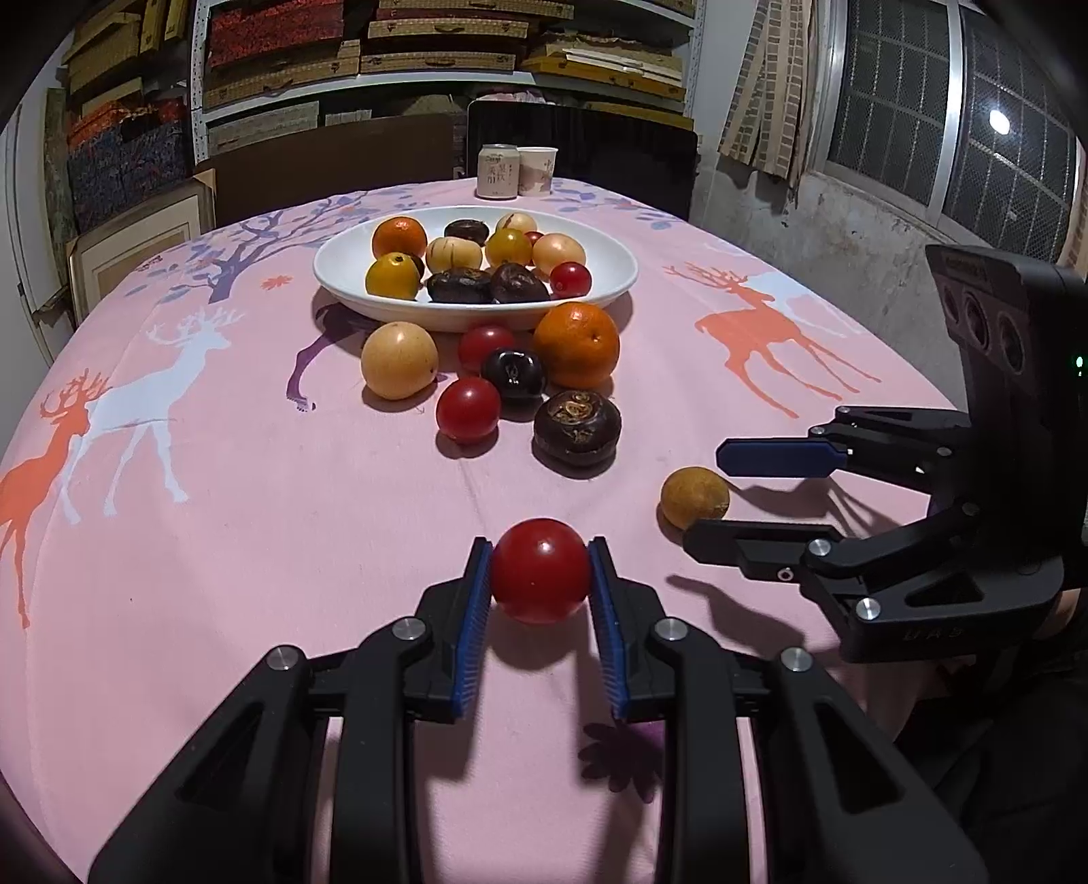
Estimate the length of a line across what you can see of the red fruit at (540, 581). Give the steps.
Real size ~ 2.9 cm
Edge pixels: (540, 518), (540, 624)
Apparent size = 624 - 518 = 106 px
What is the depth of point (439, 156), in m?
1.147
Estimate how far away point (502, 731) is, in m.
0.103
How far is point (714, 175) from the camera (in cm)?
144.0
